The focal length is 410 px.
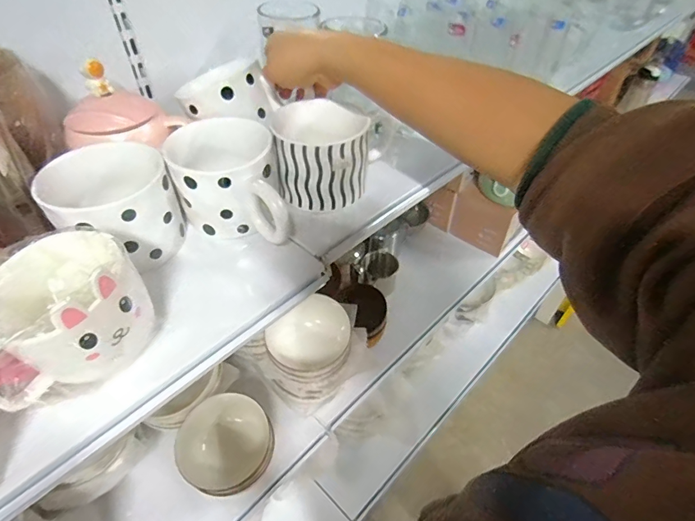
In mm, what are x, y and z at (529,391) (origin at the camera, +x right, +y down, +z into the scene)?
(627, 452, 1414)

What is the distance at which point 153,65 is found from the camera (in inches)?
18.25

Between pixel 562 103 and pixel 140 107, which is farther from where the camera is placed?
pixel 140 107

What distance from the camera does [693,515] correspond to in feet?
0.543

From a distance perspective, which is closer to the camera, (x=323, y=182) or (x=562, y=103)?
(x=562, y=103)

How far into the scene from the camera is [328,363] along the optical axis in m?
0.644

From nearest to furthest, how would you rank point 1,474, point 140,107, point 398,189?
point 1,474
point 140,107
point 398,189

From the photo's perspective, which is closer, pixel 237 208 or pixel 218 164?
pixel 237 208

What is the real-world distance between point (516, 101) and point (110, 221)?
0.318 meters

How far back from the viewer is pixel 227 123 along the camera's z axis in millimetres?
410

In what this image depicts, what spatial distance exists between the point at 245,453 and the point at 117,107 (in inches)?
18.40

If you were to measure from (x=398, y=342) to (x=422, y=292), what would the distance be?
0.127m

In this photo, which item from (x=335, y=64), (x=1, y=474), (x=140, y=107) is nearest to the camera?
(x=1, y=474)

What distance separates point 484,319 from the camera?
1.236 metres

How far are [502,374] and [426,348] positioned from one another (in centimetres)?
61.5

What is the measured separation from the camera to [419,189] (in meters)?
0.460

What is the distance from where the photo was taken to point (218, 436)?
1.994 ft

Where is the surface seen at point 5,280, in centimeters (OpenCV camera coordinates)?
(-21.7, 1.3, 26.1)

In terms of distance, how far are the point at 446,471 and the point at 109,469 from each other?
111.3 centimetres

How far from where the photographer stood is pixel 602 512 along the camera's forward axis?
0.195 meters

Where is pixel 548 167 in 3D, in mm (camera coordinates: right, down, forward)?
(131, -60, 267)

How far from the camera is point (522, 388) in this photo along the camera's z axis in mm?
1435

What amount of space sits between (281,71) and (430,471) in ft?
4.423
